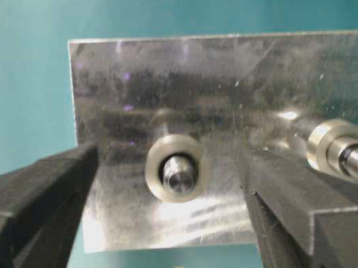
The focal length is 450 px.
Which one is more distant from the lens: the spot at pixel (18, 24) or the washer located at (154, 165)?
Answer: Of the spot at pixel (18, 24) and the washer located at (154, 165), the one with the larger depth is the spot at pixel (18, 24).
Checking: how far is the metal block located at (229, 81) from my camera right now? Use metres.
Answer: The metal block located at (229, 81) appears at a camera distance of 0.203 m.
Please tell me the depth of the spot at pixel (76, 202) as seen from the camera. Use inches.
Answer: The camera is separated from the spot at pixel (76, 202) by 5.2 in.
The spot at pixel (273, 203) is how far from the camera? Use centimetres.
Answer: The estimated depth of the spot at pixel (273, 203) from the camera is 11.3 cm.
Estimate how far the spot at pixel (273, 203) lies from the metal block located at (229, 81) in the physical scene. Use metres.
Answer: distance from the metal block located at (229, 81) to the spot at pixel (273, 203) is roughly 0.099 m
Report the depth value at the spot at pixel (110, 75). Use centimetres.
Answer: Seen from the camera, the spot at pixel (110, 75) lies at a depth of 19.8 cm.
